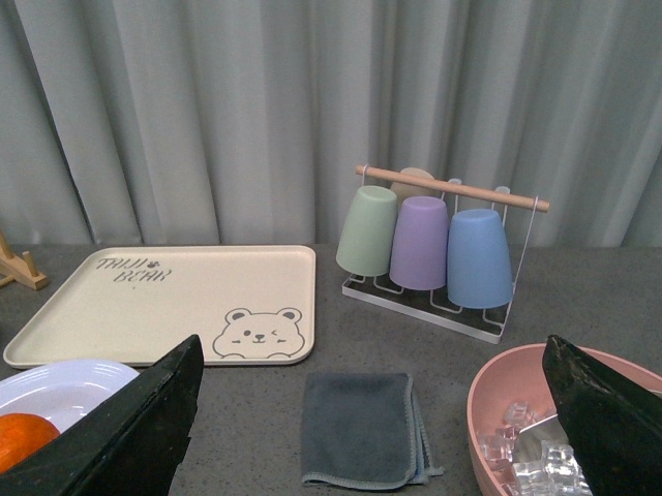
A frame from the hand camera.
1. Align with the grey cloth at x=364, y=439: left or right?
right
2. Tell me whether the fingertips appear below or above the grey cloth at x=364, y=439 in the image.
above
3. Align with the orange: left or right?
left
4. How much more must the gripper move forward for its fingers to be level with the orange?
150 mm
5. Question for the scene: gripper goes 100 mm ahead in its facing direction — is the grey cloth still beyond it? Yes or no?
yes
